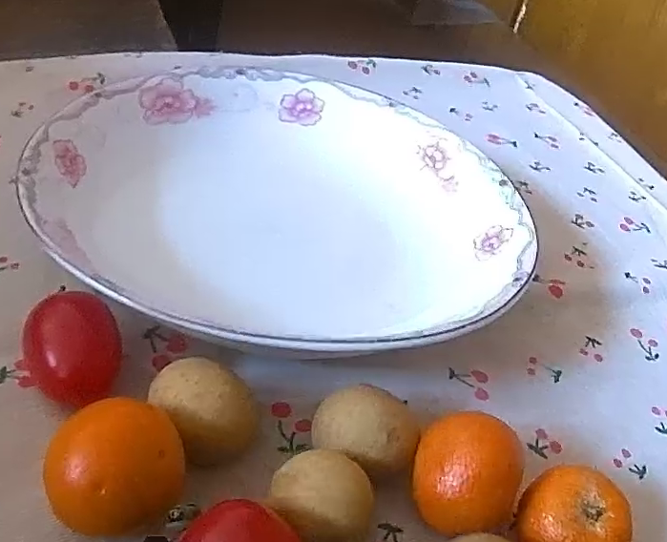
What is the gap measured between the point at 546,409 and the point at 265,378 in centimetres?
9.7

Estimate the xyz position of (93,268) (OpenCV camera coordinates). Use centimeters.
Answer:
(-7.2, -0.2, 20.7)

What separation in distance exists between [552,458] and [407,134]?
160mm

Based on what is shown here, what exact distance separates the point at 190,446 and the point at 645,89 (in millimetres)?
872

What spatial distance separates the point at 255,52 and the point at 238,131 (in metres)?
0.804

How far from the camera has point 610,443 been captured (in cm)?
22.9

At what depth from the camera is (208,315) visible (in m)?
0.222

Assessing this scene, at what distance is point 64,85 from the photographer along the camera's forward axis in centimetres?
34.9

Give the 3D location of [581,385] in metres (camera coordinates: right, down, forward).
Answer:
(0.091, 0.039, 0.249)

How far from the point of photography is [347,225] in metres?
0.284

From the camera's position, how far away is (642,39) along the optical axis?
2.800 ft

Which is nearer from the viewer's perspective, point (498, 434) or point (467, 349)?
point (498, 434)

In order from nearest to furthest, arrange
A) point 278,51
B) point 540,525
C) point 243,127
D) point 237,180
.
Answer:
point 540,525, point 237,180, point 243,127, point 278,51

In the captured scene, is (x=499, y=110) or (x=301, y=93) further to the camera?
(x=499, y=110)

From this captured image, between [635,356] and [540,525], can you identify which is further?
[635,356]

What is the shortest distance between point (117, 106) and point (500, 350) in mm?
181

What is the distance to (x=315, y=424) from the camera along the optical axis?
7.55 inches

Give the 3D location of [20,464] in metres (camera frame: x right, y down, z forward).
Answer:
(-0.083, 0.050, 0.172)

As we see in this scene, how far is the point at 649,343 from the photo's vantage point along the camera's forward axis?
0.278m

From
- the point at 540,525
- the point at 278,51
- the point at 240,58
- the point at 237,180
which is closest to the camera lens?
the point at 540,525

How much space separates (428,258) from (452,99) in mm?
185

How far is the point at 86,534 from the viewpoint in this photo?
6.00 inches

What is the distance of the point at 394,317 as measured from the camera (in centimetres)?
24.2
